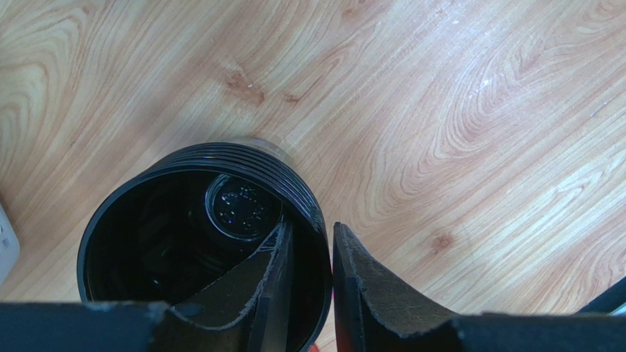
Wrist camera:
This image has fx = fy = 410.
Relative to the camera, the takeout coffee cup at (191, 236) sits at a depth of 0.21 meters.
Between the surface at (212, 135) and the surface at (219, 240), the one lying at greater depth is the surface at (212, 135).
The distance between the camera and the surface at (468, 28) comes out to 0.24 meters.
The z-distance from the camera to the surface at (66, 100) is 0.25 meters.
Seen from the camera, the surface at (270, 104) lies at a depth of 0.25 meters.
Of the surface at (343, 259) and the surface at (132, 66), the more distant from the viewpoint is the surface at (132, 66).
